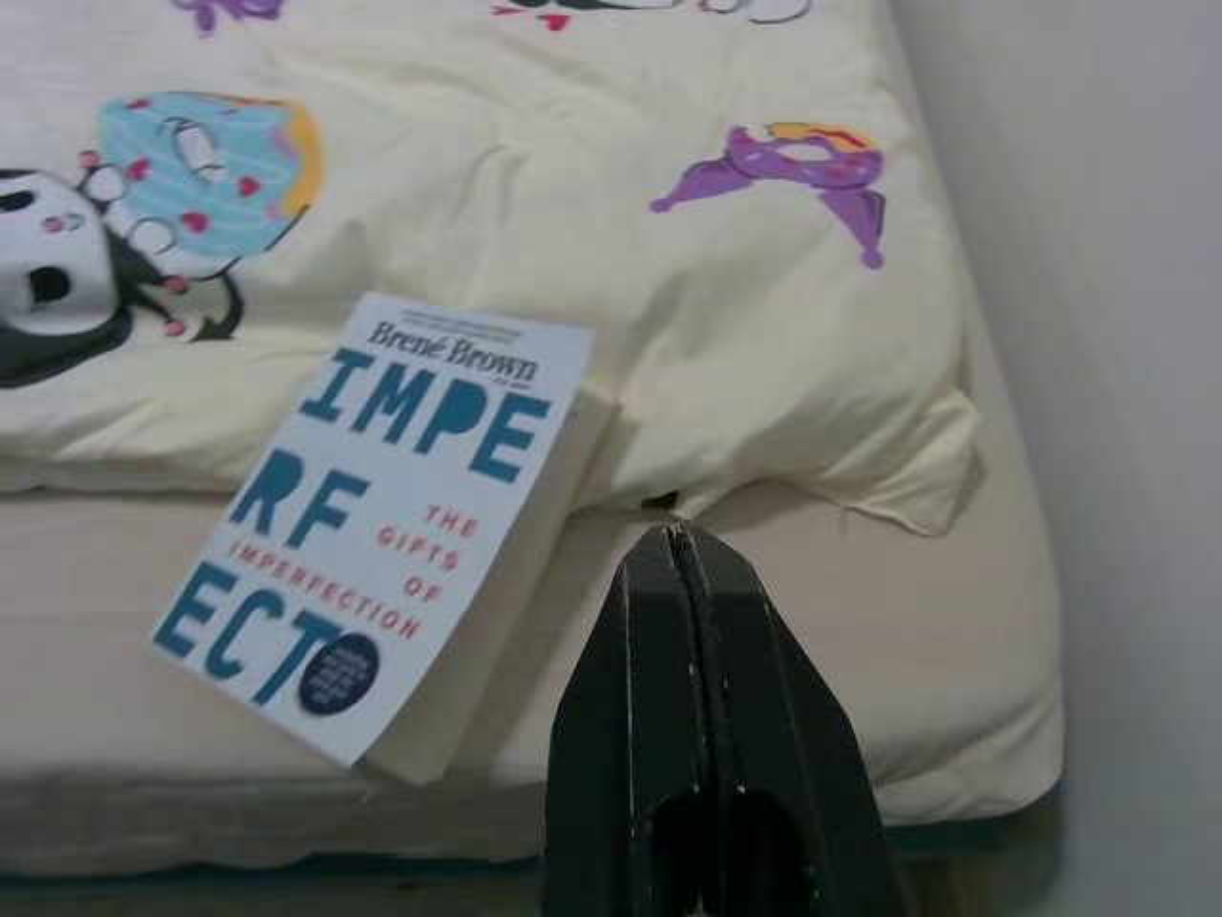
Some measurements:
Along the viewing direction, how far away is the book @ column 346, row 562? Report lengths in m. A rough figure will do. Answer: 0.32
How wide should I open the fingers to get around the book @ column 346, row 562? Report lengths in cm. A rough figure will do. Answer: 14
